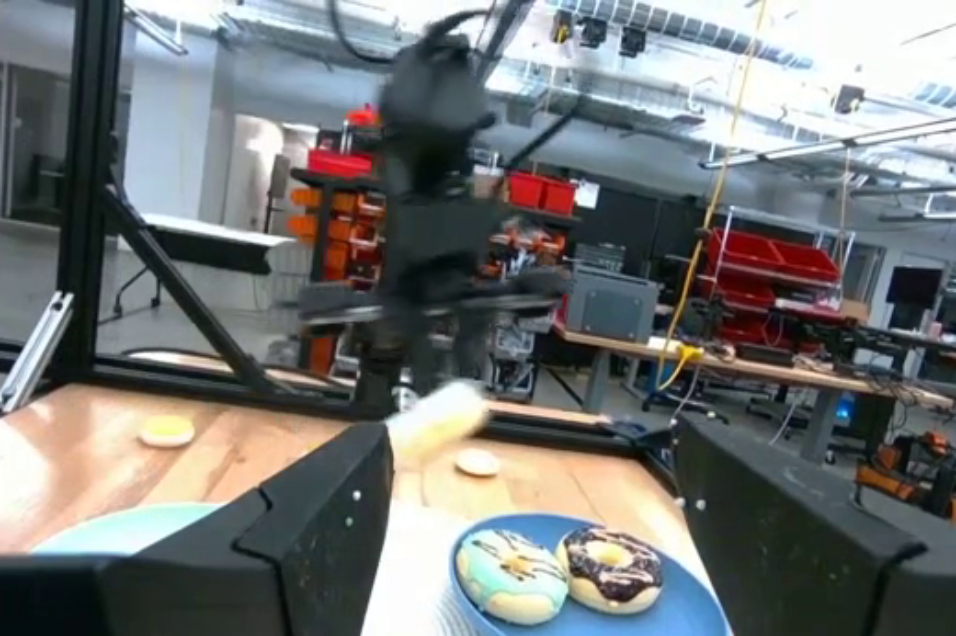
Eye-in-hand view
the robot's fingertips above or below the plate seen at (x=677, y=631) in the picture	above
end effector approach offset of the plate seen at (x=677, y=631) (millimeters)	216
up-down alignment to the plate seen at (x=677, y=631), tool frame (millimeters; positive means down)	281
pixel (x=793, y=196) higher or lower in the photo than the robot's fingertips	higher
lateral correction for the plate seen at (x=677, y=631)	right
